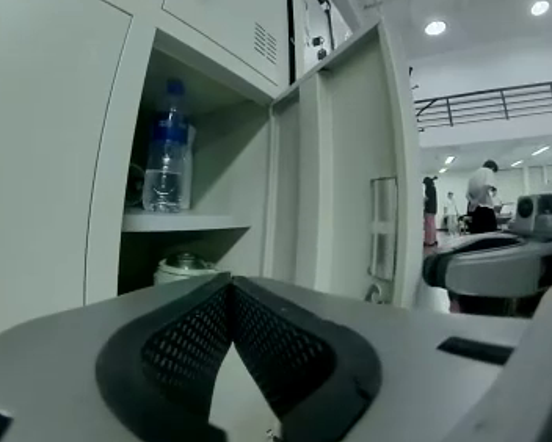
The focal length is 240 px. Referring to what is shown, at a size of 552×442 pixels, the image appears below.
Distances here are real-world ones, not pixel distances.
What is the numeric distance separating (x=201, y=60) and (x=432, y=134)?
6308 millimetres

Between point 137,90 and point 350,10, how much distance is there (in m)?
5.08

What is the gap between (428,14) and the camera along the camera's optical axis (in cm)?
340.6

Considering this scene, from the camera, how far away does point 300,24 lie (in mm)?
398

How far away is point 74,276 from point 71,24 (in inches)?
8.56

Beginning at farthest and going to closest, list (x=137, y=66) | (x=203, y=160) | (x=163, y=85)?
(x=203, y=160)
(x=163, y=85)
(x=137, y=66)

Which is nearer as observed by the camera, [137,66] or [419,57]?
[137,66]

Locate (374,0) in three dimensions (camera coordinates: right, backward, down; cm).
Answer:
(212.6, -320.2, -400.0)

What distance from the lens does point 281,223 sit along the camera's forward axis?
39.2cm

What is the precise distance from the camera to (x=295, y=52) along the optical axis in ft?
1.33

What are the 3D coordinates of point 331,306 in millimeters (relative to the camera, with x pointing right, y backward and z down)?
(20, -85, 30)

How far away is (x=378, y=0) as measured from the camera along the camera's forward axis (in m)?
3.18

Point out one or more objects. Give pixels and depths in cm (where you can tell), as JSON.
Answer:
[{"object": "open locker", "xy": [201, 207], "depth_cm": 51.2}, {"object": "person", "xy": [483, 192]}, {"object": "clear water bottle", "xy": [170, 143]}]

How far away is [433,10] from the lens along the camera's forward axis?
10.732ft

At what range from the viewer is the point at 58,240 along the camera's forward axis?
142 mm

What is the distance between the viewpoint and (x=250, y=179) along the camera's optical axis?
17.17 inches

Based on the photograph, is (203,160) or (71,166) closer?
(71,166)

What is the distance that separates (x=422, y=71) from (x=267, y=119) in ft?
19.52
